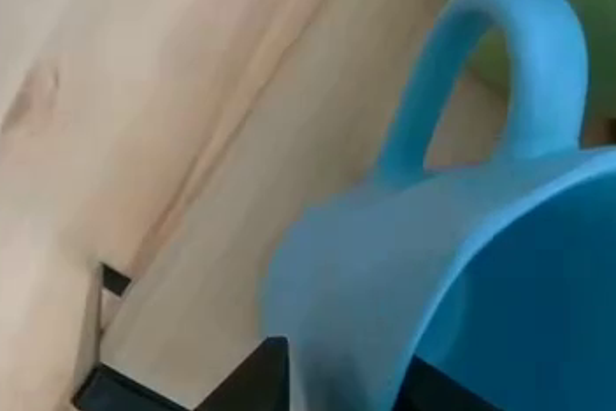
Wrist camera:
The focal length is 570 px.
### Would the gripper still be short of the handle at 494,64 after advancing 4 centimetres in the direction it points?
Yes

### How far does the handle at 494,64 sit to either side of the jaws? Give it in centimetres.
Right 5.5 centimetres

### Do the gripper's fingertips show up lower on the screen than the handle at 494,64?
Yes

